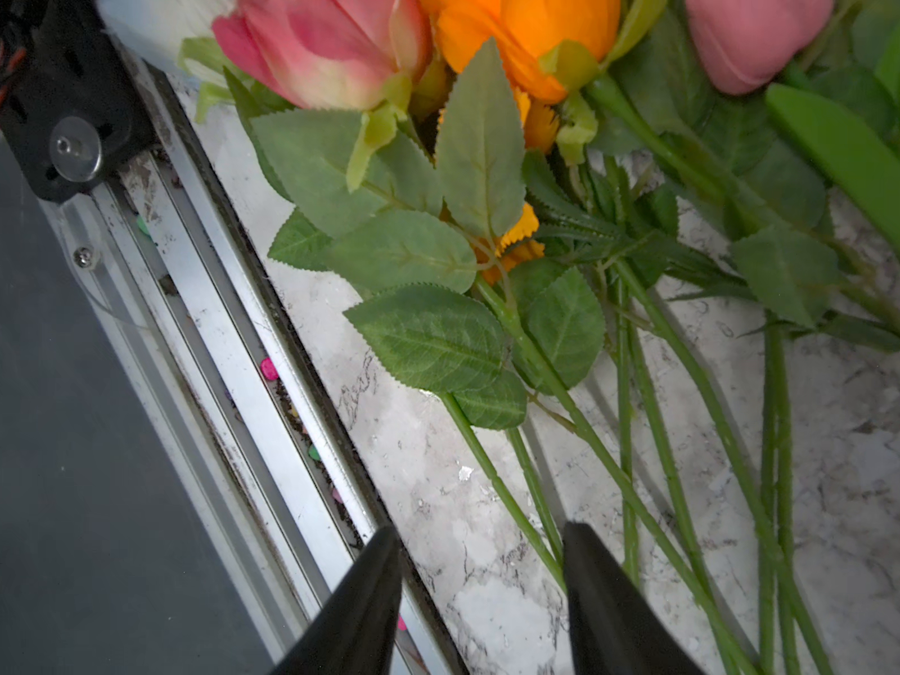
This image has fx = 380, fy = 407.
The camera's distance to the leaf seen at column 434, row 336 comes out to 14.5 cm.
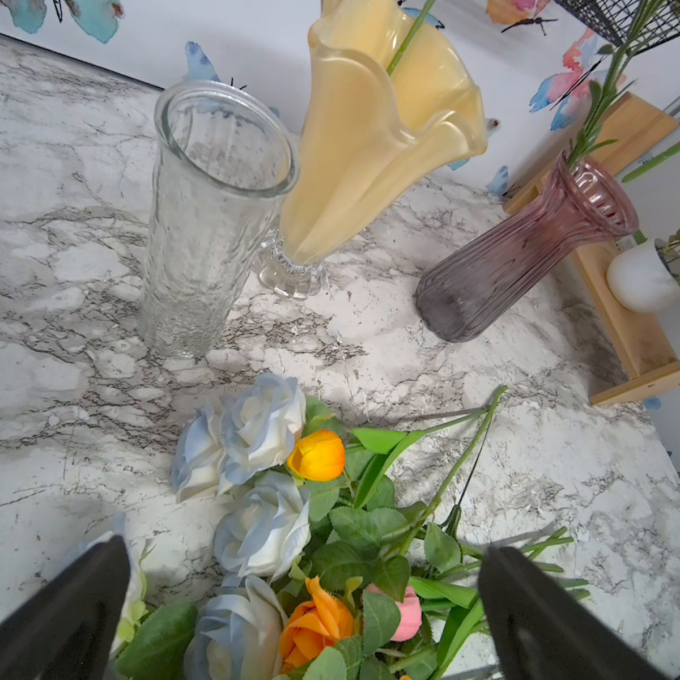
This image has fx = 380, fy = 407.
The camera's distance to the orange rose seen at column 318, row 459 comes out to 25.2 cm.
